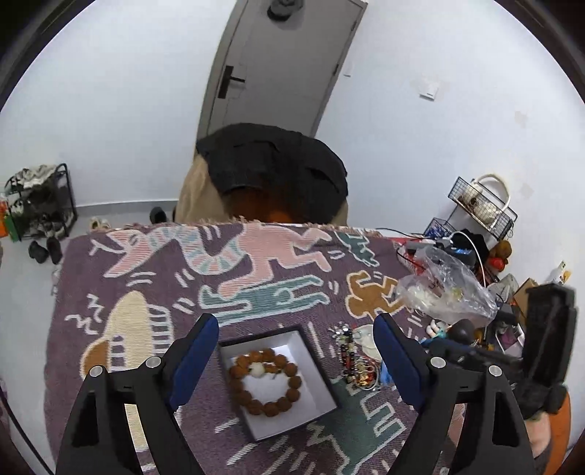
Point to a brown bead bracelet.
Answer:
(264, 380)

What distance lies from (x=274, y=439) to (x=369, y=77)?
1.656 m

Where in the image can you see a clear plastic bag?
(444,288)

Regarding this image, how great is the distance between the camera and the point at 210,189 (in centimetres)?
52.3

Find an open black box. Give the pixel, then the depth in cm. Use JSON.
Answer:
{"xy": [309, 390], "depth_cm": 23.8}

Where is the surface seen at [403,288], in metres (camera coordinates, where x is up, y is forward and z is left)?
(-0.070, 0.425, -0.225)

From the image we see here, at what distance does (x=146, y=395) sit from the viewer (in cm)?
5.3

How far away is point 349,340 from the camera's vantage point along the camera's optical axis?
13.24 inches

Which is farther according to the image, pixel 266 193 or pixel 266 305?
pixel 266 193

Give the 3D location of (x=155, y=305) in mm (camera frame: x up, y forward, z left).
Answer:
(-74, 275, 201)

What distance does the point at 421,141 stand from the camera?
0.863 metres

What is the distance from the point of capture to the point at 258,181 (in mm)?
556

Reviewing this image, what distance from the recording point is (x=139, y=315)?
0.830ft

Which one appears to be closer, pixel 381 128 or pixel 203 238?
pixel 203 238

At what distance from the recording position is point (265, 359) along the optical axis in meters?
0.257

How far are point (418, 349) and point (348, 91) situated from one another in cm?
166.6

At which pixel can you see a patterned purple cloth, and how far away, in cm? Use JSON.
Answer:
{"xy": [153, 292], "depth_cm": 28.9}

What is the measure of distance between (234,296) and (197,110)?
1.389 meters

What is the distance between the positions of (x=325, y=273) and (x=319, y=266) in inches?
0.84

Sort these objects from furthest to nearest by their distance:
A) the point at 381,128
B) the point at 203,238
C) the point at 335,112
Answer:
the point at 335,112
the point at 381,128
the point at 203,238

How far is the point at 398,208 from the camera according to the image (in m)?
1.037

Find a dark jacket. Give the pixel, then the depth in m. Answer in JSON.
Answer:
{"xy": [274, 167], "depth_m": 0.601}
